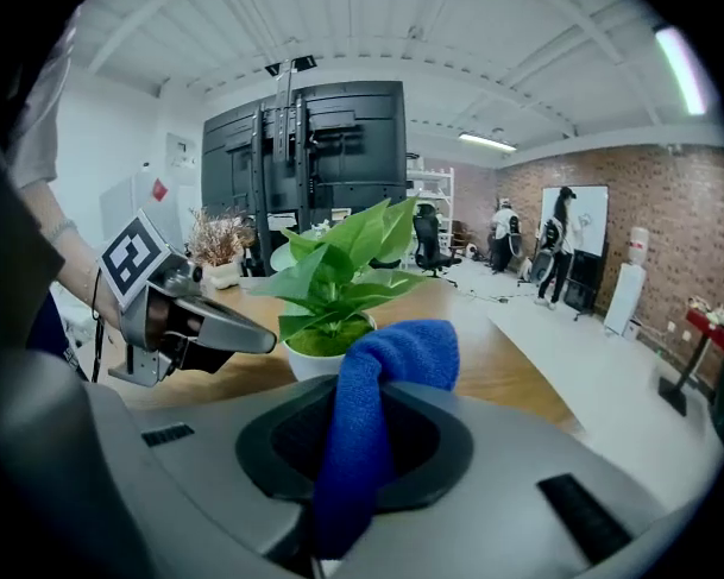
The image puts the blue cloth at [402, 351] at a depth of 102 mm.
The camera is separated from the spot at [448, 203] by 3032 mm.
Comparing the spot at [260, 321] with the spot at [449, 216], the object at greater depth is the spot at [449, 216].
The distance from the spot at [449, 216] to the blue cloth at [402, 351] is 3725 mm.
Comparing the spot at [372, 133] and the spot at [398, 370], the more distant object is the spot at [372, 133].
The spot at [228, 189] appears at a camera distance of 777 mm.
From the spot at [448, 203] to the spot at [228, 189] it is 3455 mm.
